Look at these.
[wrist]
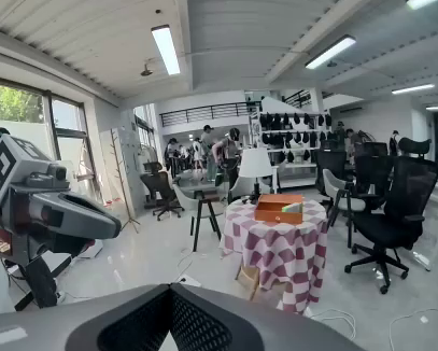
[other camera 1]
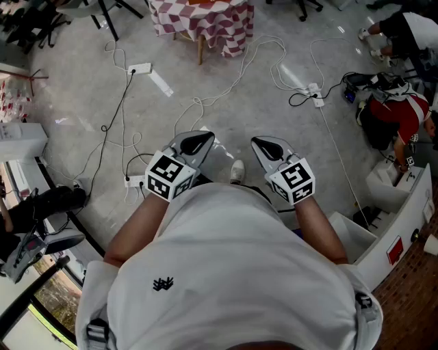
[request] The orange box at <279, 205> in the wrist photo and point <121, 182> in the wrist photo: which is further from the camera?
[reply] point <121, 182> in the wrist photo
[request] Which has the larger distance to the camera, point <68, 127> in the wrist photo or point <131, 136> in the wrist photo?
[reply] point <131, 136> in the wrist photo
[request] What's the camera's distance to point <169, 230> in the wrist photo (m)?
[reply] 2.30 m
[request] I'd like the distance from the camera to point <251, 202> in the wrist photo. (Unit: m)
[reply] 1.14 m
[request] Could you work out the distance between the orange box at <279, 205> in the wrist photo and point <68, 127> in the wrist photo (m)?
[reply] 3.41 m
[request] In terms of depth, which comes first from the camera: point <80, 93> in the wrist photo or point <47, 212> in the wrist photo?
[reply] point <47, 212> in the wrist photo
